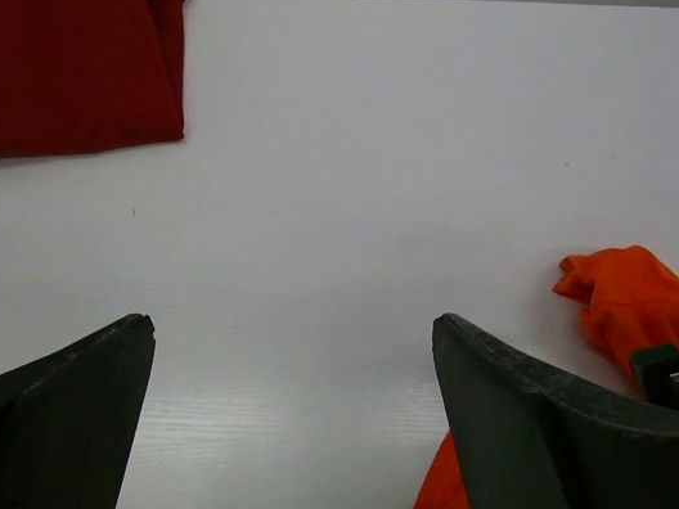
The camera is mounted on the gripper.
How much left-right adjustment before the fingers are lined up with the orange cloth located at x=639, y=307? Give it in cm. 21.7 right
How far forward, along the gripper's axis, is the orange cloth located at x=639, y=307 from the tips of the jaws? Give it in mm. 101
